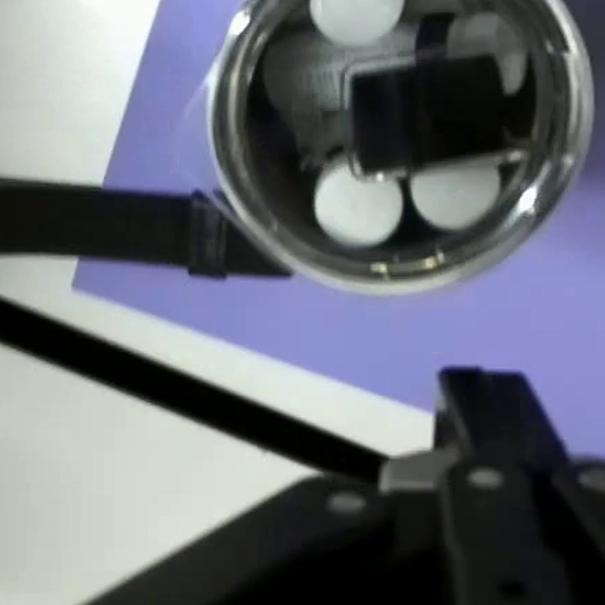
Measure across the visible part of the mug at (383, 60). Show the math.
Physical size ≈ 8.3 cm
Endpoints: (214, 63), (588, 57)
Size in the image = sqrt((588 - 214)^2 + (63 - 57)^2) = 374 px
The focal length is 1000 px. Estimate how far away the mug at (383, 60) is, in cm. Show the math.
Depth = focal length * physical size / size in the image = 1000 * 8.3 / 374 = 22.2 cm
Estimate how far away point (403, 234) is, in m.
0.250
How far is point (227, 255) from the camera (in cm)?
34.3
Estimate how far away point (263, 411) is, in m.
0.378
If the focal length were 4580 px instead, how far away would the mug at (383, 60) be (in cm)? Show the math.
Depth = focal length * physical size / size in the image = 4580 * 8.3 / 374 = 101.6 cm
